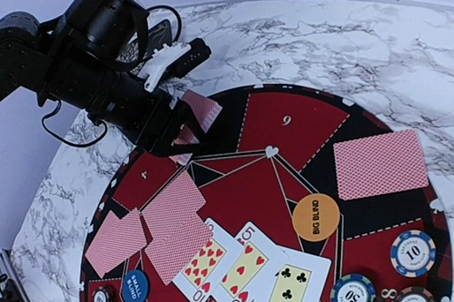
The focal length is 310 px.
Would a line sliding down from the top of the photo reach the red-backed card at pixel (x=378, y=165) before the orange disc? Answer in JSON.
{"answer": "yes"}

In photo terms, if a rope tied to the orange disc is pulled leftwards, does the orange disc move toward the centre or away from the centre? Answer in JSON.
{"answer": "toward the centre"}

